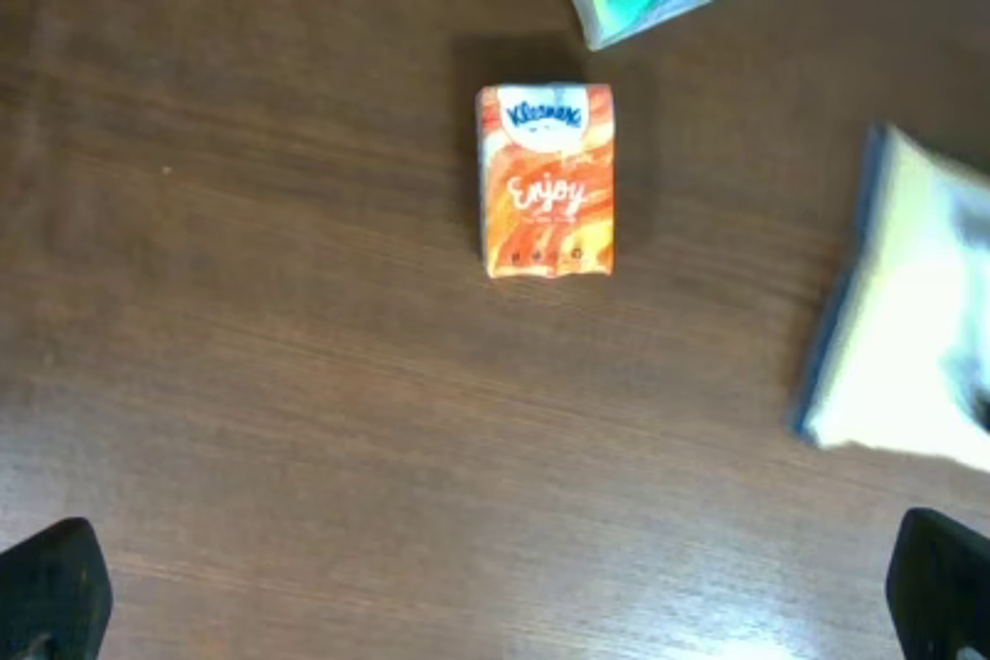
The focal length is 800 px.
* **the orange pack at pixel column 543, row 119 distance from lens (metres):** 0.308
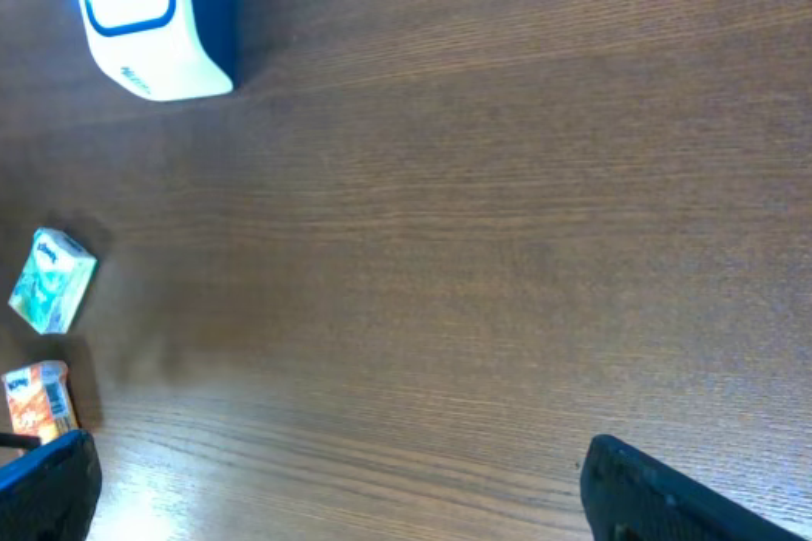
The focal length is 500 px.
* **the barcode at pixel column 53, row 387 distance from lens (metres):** 0.417
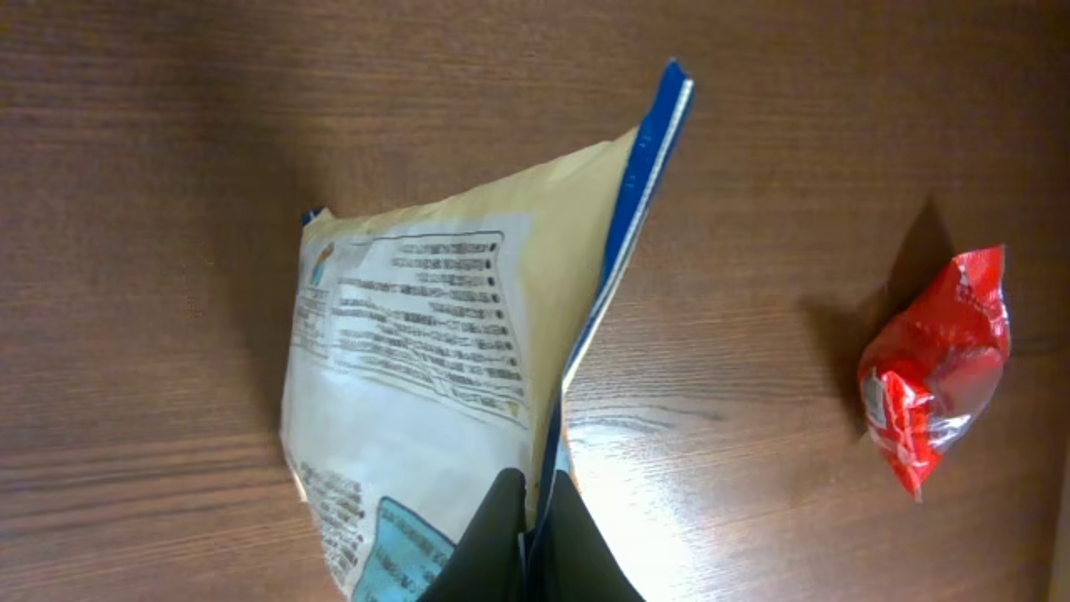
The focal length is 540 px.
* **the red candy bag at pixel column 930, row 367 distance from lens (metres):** 0.342
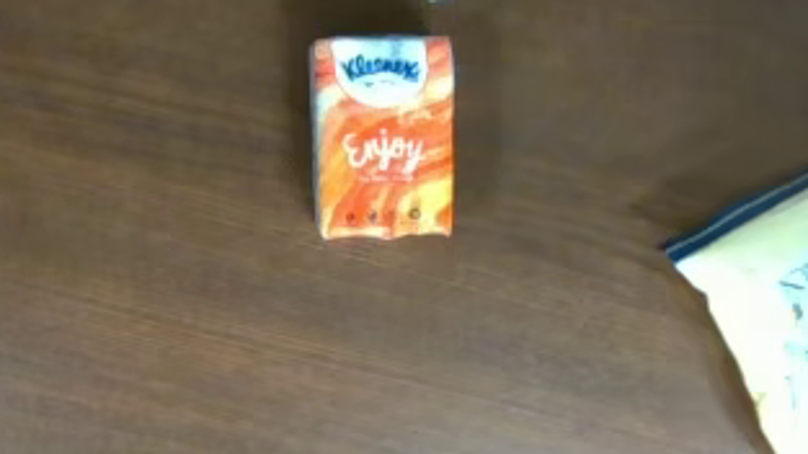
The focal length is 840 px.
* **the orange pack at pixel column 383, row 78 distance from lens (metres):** 0.308
